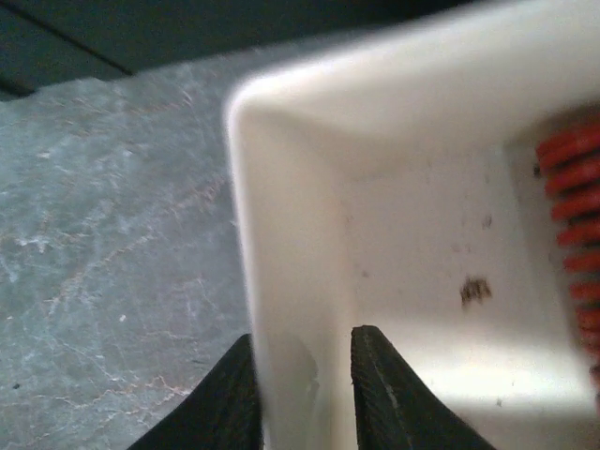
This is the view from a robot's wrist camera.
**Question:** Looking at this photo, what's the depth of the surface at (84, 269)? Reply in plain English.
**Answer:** From the viewpoint of this photo, the surface at (84, 269) is 6.8 inches away.

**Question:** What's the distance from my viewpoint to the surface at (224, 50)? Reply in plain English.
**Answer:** The camera sees the surface at (224, 50) at a depth of 6.0 inches.

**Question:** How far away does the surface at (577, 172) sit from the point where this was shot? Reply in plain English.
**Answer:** The depth at the surface at (577, 172) is 4.4 inches.

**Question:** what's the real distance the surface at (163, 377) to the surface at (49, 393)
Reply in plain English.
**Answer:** The surface at (163, 377) and the surface at (49, 393) are 2.7 inches apart.

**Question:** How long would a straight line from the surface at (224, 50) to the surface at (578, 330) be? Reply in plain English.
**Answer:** Between the surface at (224, 50) and the surface at (578, 330), the distance is 6.6 inches.

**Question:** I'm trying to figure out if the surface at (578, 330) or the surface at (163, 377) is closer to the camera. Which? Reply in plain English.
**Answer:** Comparing how far the surface at (578, 330) and the surface at (163, 377) are from the camera, the nearer is the surface at (578, 330).

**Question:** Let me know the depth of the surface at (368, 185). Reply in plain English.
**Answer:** The picture puts the surface at (368, 185) at a depth of 5.7 inches.

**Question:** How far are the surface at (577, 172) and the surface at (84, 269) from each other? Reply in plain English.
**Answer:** distance from the surface at (577, 172) to the surface at (84, 269) is roughly 7.9 inches

